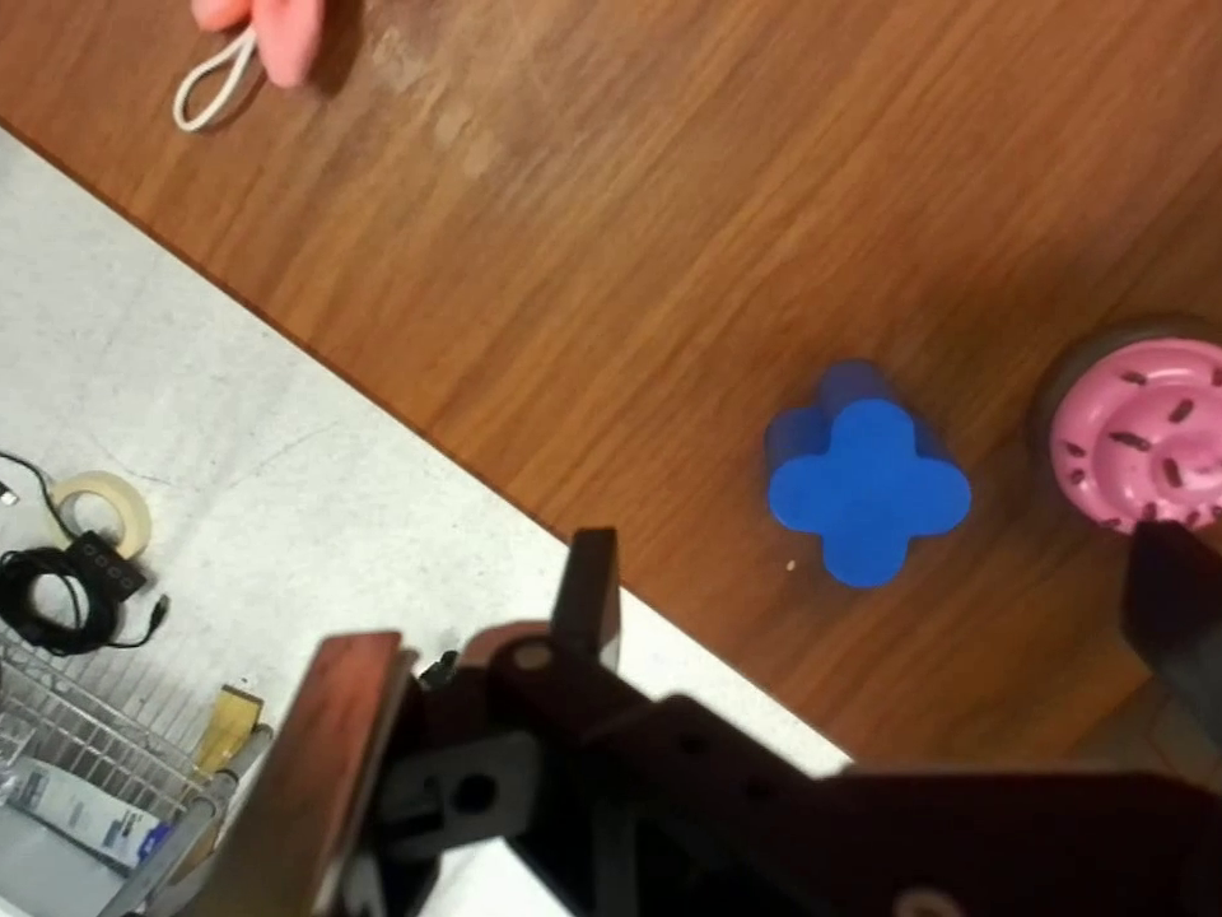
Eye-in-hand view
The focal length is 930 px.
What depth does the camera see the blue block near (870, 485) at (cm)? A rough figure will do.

Maybe 20 centimetres.

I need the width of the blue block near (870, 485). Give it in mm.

35 millimetres

